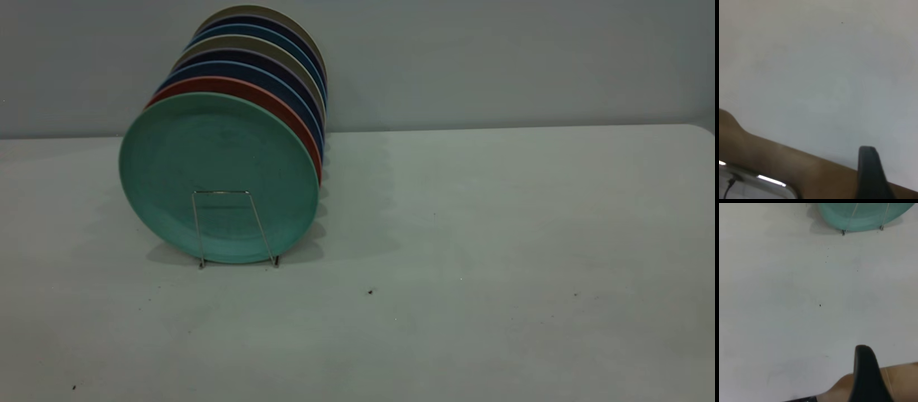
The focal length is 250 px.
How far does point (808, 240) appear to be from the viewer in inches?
20.92

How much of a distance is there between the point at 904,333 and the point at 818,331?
158mm

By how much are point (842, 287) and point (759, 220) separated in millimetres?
229

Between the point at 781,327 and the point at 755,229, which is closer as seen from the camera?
the point at 781,327

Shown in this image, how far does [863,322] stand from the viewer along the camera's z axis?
18.69 inches

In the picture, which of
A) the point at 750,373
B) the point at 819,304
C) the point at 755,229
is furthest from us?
the point at 755,229

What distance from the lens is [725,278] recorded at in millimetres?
494

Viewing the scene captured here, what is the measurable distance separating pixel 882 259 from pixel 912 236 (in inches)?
3.50

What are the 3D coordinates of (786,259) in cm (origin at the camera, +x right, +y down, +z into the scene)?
(-6.5, -8.8, 51.4)

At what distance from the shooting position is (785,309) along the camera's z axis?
18.81 inches

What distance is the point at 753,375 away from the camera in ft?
1.427

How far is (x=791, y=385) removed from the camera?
0.431 meters

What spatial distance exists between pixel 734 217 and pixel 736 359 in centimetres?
30.0

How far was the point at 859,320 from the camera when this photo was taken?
47.5cm

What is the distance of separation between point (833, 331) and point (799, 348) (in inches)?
2.68

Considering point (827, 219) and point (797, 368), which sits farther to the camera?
point (827, 219)

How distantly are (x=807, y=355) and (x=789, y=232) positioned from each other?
25.9cm

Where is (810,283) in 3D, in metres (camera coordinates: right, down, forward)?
(-0.016, -0.038, 0.498)

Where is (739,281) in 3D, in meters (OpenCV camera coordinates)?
(-0.153, -0.042, 0.494)

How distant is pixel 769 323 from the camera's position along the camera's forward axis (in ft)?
1.533

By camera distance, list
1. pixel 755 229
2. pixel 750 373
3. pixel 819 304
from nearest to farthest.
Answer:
pixel 750 373 → pixel 819 304 → pixel 755 229

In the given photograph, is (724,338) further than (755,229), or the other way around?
(755,229)

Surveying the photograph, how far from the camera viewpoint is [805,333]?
463 millimetres
